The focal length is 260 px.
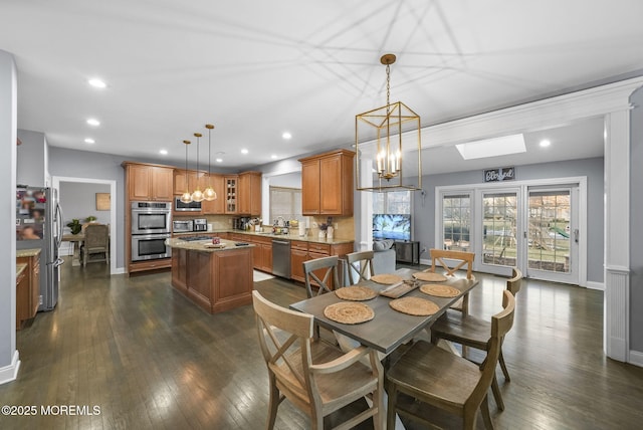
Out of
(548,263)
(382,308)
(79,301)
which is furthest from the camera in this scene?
(548,263)

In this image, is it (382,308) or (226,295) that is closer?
(382,308)

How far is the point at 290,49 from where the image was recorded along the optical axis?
212cm

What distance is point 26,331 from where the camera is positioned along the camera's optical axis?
300 centimetres

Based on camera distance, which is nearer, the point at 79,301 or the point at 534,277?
the point at 79,301

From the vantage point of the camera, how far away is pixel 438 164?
6070 millimetres

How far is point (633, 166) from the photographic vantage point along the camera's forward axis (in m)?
2.40

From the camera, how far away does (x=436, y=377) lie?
151 cm

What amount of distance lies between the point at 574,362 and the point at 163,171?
23.8 feet

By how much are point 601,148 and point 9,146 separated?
7467 millimetres

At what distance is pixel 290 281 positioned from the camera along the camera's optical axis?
5.20m

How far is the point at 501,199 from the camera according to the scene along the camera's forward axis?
588 cm

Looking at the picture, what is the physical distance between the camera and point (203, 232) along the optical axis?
6719 millimetres

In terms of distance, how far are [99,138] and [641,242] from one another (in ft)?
23.4

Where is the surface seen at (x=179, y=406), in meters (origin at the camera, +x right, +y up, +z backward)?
(-1.02, -1.37, -1.89)

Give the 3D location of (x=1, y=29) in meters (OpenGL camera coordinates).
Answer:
(-2.27, 1.31, -1.87)

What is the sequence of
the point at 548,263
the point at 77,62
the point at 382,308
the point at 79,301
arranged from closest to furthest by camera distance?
1. the point at 382,308
2. the point at 77,62
3. the point at 79,301
4. the point at 548,263

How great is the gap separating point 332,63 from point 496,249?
5691 millimetres

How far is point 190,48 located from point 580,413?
12.8 feet

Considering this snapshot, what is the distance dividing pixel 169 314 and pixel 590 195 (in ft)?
23.5

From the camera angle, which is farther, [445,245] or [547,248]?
[445,245]

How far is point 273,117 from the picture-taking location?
3.60m

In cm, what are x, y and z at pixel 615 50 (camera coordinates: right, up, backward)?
(232, 130, -209)
